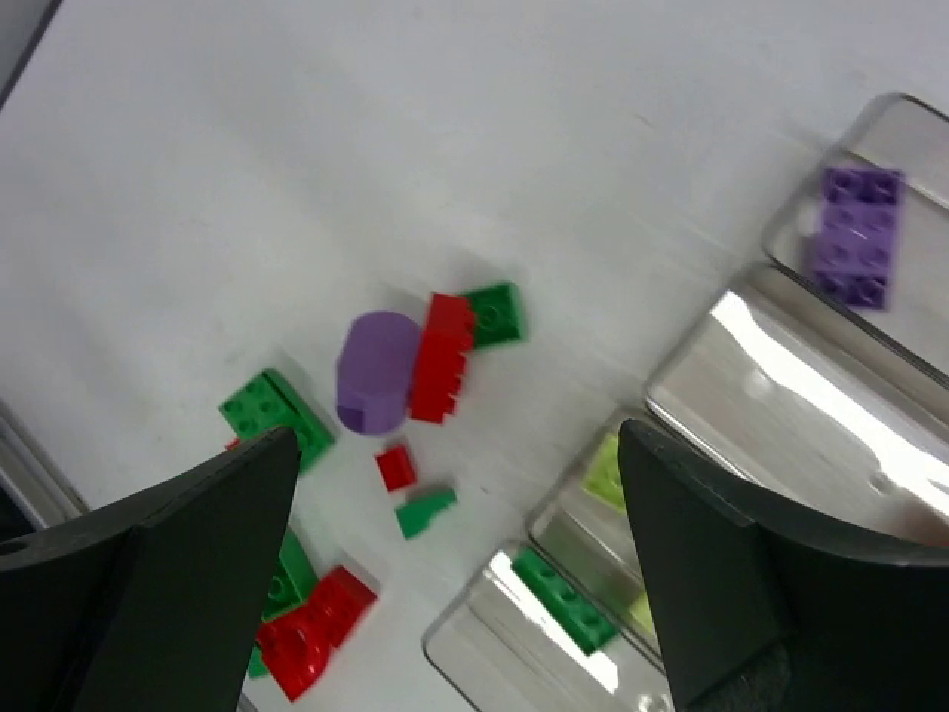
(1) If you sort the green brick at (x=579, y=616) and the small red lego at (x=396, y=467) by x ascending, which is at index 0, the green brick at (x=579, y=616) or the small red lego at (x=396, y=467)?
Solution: The small red lego.
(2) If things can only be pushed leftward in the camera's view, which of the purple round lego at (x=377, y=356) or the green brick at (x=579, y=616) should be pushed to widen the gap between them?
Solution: The purple round lego.
